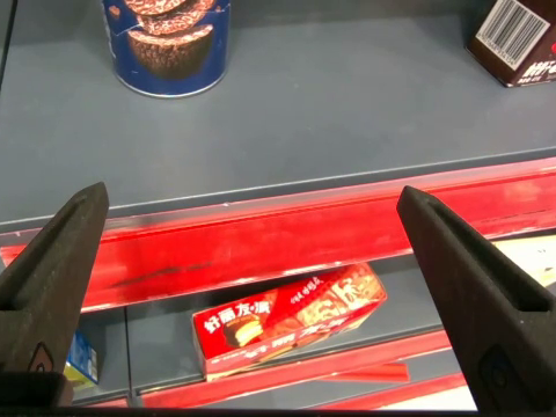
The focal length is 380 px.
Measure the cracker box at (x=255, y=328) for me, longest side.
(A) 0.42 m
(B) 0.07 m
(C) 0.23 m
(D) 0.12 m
C
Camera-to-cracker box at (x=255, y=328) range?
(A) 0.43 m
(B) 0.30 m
A
